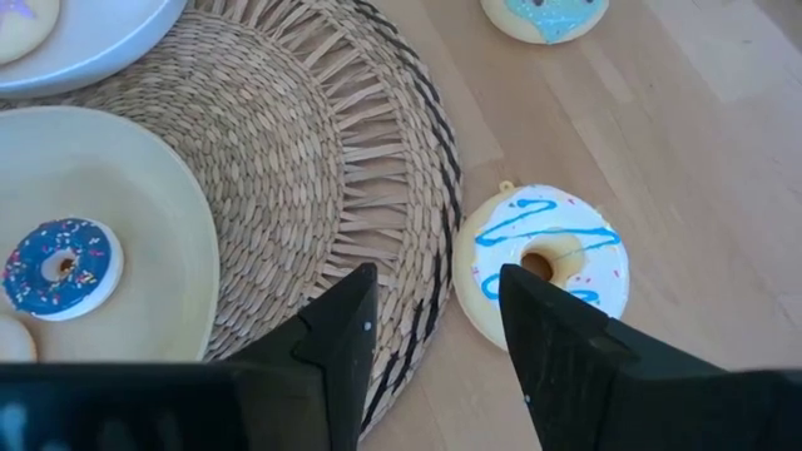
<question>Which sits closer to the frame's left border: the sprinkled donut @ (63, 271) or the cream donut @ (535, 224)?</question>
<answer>the sprinkled donut</answer>
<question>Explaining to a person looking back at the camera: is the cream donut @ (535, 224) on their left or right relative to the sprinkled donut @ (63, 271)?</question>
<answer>left</answer>
